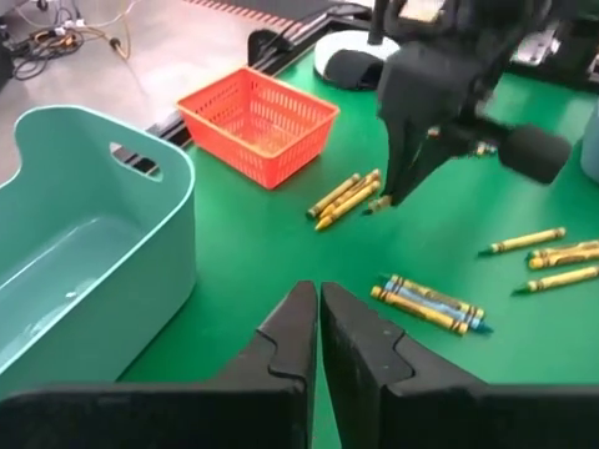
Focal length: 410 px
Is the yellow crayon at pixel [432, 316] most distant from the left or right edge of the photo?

Left

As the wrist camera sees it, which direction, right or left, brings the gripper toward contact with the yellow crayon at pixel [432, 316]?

Right

